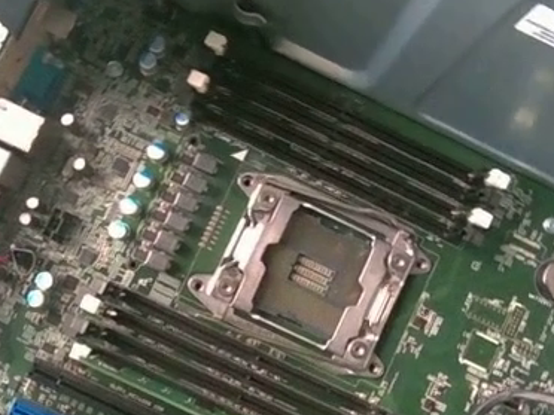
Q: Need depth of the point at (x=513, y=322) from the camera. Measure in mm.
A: Its depth is about 292 millimetres.
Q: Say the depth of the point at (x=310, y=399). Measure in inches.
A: The camera is 11 inches from the point at (x=310, y=399).
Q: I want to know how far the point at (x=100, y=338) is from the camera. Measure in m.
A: 0.27 metres from the camera.
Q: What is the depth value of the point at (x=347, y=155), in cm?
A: The depth is 29 centimetres.
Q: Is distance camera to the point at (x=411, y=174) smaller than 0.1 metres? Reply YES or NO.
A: NO
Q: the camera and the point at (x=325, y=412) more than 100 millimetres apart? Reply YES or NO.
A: YES
